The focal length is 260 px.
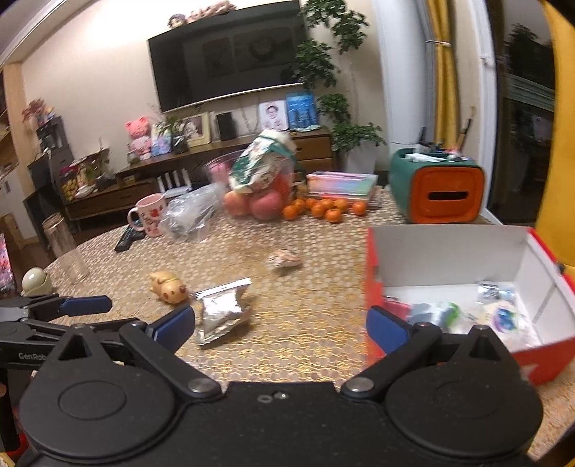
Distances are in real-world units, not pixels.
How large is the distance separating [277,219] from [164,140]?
1.79 metres

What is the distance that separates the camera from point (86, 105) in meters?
1.78

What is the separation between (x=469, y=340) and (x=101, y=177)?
258.1 cm

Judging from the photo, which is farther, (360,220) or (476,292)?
(360,220)

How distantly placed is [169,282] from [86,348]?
376mm

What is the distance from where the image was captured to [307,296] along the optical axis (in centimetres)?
41.0

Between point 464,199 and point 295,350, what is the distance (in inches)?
17.63

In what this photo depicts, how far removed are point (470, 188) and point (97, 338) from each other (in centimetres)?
60.1

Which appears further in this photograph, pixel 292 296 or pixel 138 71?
pixel 138 71

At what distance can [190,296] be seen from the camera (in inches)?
17.58

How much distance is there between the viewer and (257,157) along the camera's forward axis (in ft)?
2.00

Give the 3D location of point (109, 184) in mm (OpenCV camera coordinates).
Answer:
(-1543, -542, 2001)

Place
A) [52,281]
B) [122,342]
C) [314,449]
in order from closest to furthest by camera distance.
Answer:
1. [314,449]
2. [122,342]
3. [52,281]

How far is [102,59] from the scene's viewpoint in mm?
1547

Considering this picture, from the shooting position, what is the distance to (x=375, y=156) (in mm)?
1678

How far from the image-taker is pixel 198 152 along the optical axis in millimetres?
1738

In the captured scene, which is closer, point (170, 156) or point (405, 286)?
point (405, 286)

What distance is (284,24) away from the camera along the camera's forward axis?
141.4 cm

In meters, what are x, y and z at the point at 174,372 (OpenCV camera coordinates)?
(-0.028, 0.033, 0.060)

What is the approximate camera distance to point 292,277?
1.490ft

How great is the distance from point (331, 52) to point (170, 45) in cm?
123.0

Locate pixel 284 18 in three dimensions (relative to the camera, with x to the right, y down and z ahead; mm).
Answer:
(17, -1600, 1381)

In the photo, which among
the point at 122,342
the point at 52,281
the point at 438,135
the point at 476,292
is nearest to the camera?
the point at 122,342
